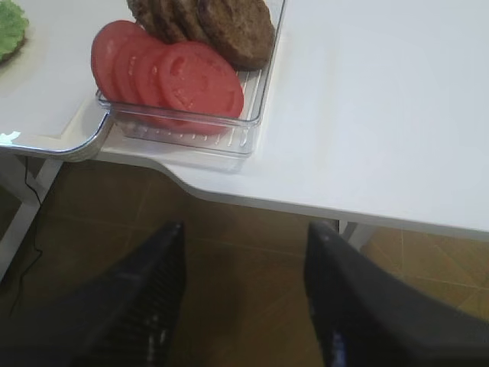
TCP advance needed to reach the lettuce leaf (meters): 0.32
the lettuce leaf vertical alignment error from the gripper axis, hand camera (meters): up: 0.07
hand lateral shift for the lettuce leaf (meters): left: 0.24
